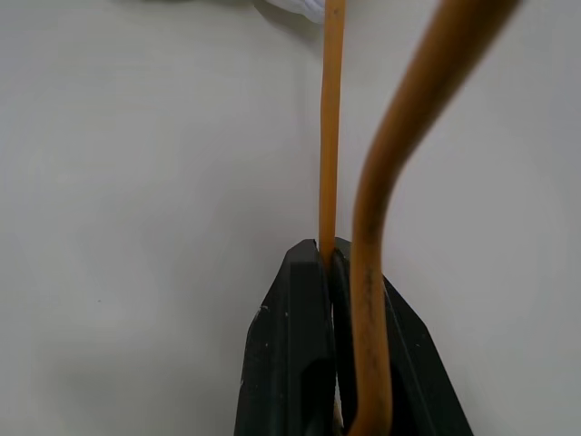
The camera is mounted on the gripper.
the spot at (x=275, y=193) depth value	0.109m
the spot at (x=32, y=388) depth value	0.091m
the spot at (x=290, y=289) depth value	0.070m
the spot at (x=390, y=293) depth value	0.072m
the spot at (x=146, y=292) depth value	0.100m
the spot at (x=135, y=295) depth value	0.100m
